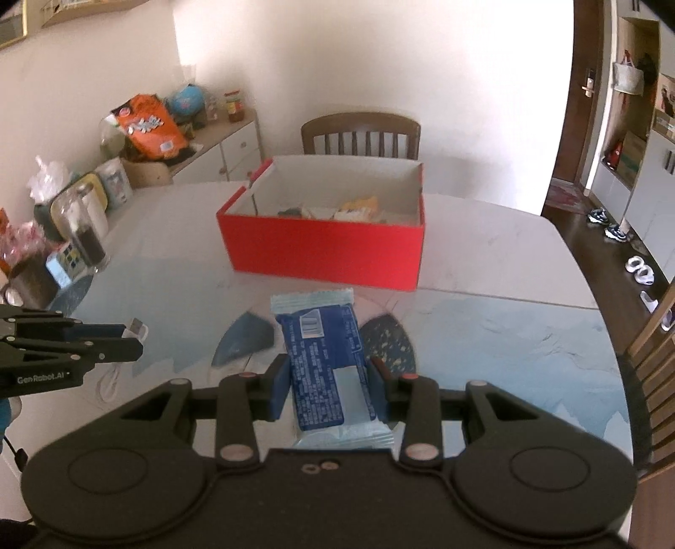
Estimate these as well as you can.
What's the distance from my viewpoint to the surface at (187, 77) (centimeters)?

107.0 cm

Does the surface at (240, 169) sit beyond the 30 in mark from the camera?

yes

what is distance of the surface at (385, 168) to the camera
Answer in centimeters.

50.9 cm

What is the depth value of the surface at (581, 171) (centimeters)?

214.3 cm

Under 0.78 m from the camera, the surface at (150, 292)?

yes

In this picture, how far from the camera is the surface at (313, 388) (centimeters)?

13.6 cm

